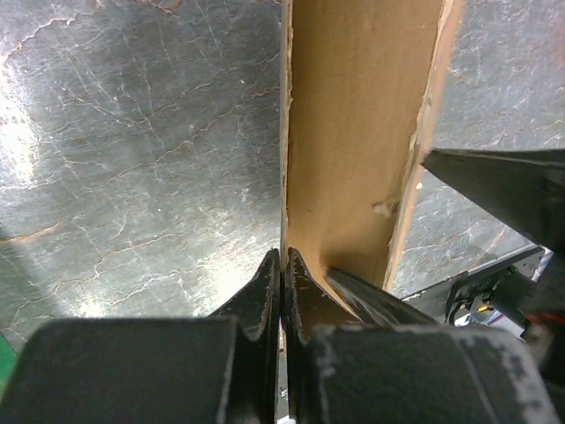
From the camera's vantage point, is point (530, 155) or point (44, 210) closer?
point (530, 155)

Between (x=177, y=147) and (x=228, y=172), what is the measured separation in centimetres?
3.6

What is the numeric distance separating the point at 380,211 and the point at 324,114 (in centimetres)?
4.6

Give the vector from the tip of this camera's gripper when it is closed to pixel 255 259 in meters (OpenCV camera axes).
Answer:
(-0.023, 0.017, 0.120)

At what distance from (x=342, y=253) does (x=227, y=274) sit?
13.2cm

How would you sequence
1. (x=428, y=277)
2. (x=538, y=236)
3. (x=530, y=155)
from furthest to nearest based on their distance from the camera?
(x=428, y=277) → (x=538, y=236) → (x=530, y=155)

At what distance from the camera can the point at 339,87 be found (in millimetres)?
120

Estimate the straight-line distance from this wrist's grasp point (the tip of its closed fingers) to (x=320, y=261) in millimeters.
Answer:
21

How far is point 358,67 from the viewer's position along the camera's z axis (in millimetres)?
116

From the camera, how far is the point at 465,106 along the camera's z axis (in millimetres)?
300

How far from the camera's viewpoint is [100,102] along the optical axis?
0.563ft

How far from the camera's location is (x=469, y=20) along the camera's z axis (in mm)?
258

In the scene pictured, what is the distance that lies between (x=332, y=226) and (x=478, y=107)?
0.799 feet

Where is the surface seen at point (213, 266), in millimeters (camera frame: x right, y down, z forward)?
(-55, 39, 253)

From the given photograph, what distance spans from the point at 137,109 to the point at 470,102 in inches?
10.66

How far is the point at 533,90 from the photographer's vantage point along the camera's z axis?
1.104 ft

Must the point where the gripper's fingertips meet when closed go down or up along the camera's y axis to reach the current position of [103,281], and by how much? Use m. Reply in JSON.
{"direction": "down", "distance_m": 0.024}

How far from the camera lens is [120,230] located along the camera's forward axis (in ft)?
0.68

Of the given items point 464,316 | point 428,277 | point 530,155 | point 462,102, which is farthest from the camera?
point 464,316

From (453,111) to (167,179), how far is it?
242mm

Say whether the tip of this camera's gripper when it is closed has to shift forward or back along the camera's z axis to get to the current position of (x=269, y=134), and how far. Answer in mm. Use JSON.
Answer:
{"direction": "forward", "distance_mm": 76}

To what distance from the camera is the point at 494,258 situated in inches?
18.74

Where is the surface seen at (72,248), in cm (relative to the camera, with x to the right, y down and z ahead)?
(-12.5, 2.1, 19.9)

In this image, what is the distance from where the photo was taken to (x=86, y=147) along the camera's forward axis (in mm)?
178

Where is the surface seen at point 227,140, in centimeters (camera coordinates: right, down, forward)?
(-3.7, -4.5, 21.3)

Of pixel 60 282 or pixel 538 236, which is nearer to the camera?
pixel 538 236

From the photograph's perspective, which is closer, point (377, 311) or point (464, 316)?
point (377, 311)
